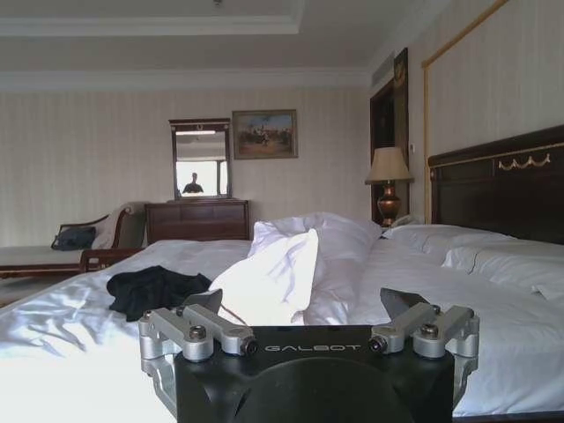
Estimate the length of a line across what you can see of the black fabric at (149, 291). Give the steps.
Physical span ≈ 30.0 cm
Opposite edges: (115, 299), (209, 279)
Apparent span = √((209 − 115)² + (299 − 279)²) = 96 px
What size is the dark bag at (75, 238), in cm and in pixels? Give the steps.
Physical span ≈ 40.4 cm
Opposite edges: (55, 238), (93, 238)
Apparent span = 93 − 55 = 38 px
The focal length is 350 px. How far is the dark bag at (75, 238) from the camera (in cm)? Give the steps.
Depth = focal length × physical span ÷ apparent span = 350 × 40.4 ÷ 38 = 372.1 cm
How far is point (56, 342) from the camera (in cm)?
80.7
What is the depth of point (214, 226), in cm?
392.1
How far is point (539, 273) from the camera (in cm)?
111.7
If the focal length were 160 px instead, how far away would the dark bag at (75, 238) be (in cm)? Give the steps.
Depth = focal length × physical span ÷ apparent span = 160 × 40.4 ÷ 38 = 170.1 cm
